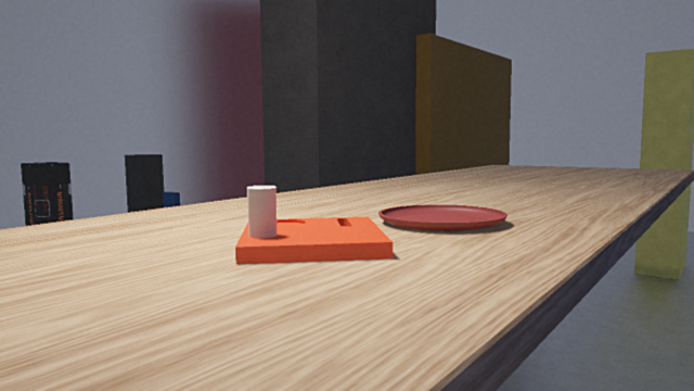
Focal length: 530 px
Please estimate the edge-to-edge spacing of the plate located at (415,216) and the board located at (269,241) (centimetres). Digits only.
2.1

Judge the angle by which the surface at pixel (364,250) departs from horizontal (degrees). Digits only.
90

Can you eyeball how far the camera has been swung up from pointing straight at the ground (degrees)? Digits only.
84

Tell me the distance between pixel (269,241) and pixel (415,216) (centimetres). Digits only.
25.4

